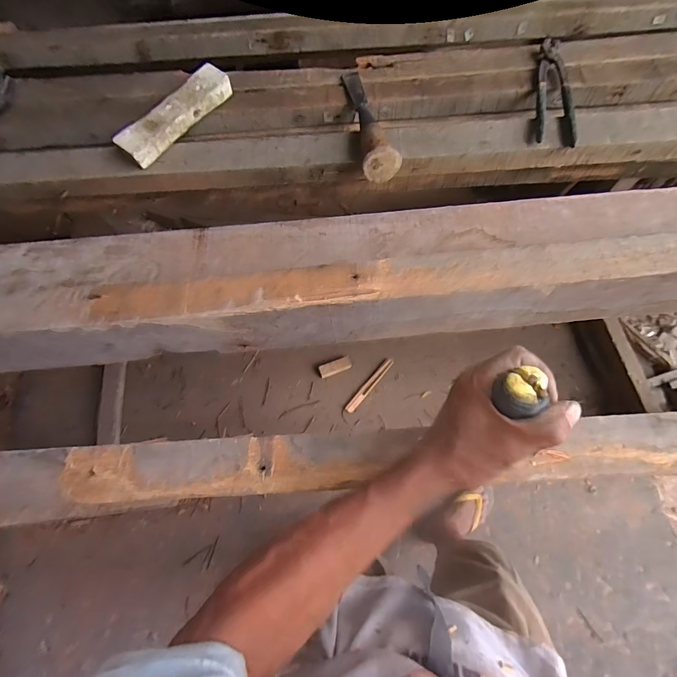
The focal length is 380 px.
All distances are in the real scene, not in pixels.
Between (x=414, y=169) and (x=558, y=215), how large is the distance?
8.42 inches

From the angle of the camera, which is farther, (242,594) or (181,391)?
(181,391)

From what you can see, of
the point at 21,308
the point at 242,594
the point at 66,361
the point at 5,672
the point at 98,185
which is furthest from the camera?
the point at 5,672

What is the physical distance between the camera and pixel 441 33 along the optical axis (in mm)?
609

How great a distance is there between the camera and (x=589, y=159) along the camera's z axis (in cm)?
55.8

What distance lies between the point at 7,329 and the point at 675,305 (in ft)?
2.624

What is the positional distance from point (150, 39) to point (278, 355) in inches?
34.26

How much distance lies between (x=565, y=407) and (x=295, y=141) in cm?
49.8

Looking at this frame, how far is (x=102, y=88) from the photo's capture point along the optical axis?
58.8cm

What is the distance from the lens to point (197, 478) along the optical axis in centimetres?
38.3

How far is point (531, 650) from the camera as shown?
445 mm

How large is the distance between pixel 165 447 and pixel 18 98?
23.50 inches

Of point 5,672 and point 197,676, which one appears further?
point 5,672

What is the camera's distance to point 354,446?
38.7cm

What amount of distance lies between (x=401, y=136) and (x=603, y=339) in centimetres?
104.9

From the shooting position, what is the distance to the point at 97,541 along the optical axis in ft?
3.673

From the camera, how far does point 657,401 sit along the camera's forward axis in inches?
47.67

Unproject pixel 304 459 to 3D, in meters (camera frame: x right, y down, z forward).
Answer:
(-0.035, 0.123, 0.383)

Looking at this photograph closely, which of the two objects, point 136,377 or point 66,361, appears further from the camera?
point 136,377

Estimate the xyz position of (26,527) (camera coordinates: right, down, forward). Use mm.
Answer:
(-925, 562, 1118)

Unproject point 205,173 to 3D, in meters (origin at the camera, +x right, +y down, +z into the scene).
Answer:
(-0.196, -0.245, 0.558)

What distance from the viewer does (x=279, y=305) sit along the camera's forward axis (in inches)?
17.03

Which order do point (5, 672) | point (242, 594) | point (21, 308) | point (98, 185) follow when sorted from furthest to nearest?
point (5, 672) → point (98, 185) → point (21, 308) → point (242, 594)
